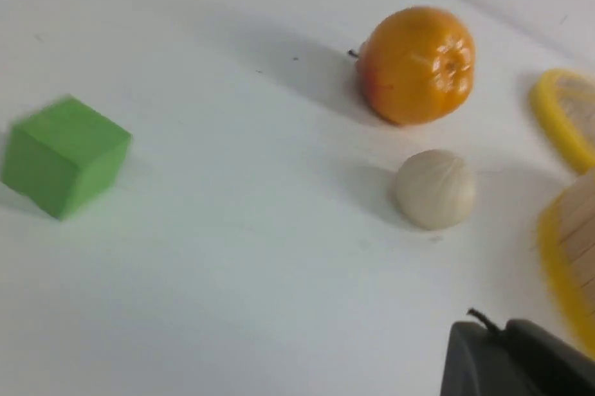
Query: How far from the camera would you say the green block is, in metres? Return JSON.
Result: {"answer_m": 0.225}
Query: I'm wondering whether the green block is less wide than 0.029 m. Return JSON.
Result: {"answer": false}
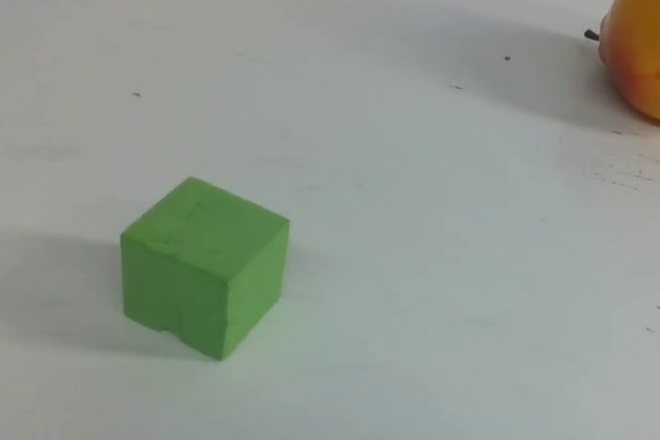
Query: How far from the camera would you say the green block is, in metres? Return JSON.
Result: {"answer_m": 0.241}
